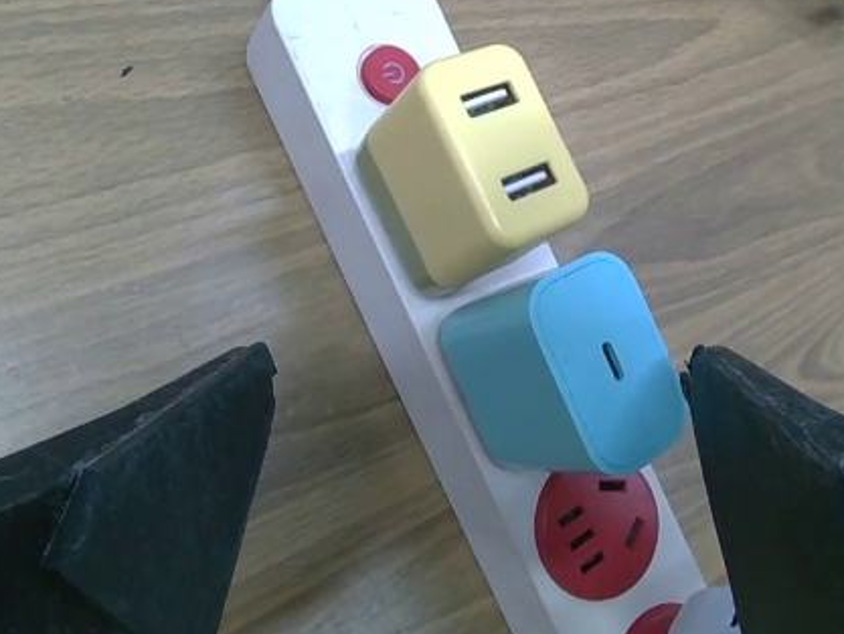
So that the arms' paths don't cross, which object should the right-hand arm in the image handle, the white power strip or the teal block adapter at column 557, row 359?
the teal block adapter
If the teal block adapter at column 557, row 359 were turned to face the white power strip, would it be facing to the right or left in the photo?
left
